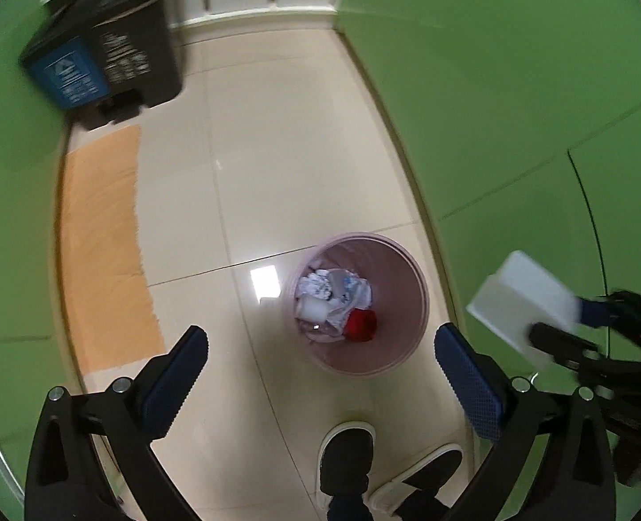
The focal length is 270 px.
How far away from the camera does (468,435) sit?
0.581m

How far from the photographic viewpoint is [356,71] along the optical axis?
69.4 cm

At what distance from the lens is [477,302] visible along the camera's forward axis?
0.487 feet

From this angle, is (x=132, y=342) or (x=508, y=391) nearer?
(x=508, y=391)

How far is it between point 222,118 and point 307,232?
0.372 meters

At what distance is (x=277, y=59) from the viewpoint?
65.3cm

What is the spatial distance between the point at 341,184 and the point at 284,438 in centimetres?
59.8

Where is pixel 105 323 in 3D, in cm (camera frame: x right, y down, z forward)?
(-49.2, 15.0, 47.0)

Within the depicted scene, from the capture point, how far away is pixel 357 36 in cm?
60.7

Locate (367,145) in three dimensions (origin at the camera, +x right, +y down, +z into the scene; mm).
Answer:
(122, -295, 651)

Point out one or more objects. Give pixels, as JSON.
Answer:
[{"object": "blue label", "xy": [75, 75]}]

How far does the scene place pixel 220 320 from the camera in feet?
1.726

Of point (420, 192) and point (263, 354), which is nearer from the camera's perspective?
point (263, 354)

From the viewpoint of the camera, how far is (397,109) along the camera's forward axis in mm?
587

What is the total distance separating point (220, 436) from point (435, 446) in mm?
547

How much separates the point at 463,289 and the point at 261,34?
978mm

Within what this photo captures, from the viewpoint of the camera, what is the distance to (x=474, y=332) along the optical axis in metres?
0.524

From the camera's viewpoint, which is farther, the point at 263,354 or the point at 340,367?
the point at 263,354
